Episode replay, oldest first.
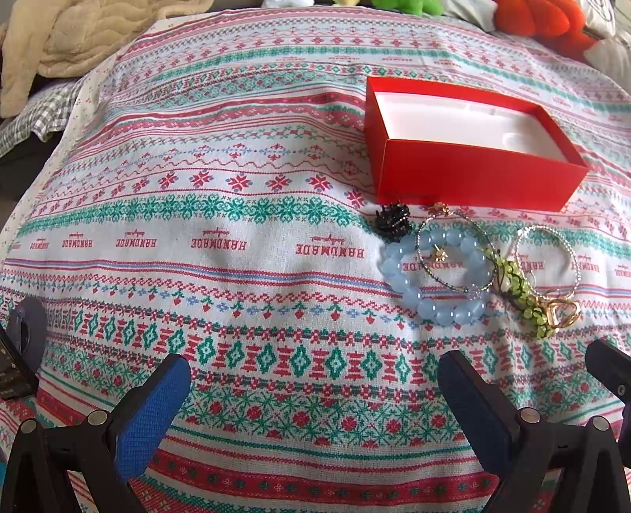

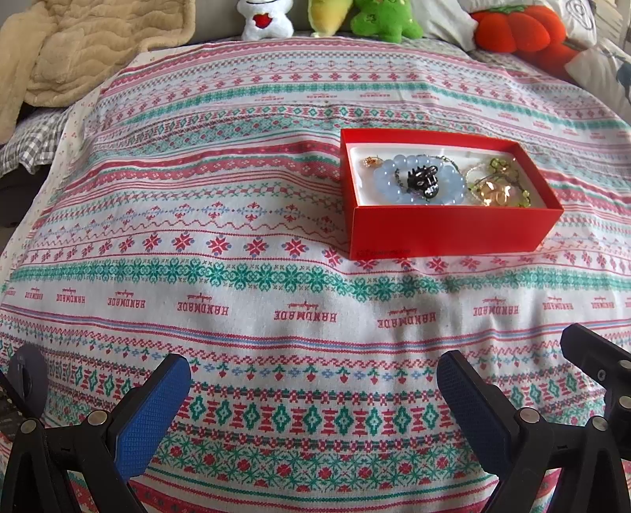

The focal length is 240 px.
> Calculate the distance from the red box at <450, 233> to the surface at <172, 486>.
250 millimetres
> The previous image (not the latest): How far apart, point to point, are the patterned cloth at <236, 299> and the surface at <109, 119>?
358 millimetres
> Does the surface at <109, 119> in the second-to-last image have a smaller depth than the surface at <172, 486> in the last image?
no
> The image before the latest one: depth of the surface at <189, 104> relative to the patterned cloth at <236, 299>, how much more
114 millimetres
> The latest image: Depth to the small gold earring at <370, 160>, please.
220 millimetres
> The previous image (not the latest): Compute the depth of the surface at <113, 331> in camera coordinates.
154 millimetres
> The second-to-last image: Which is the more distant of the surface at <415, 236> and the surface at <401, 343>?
the surface at <415, 236>
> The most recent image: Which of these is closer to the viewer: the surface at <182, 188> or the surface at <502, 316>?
the surface at <502, 316>
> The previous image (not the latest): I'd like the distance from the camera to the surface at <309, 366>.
139 millimetres
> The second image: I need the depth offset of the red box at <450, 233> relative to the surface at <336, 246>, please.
-30 millimetres
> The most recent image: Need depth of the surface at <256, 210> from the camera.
220 millimetres
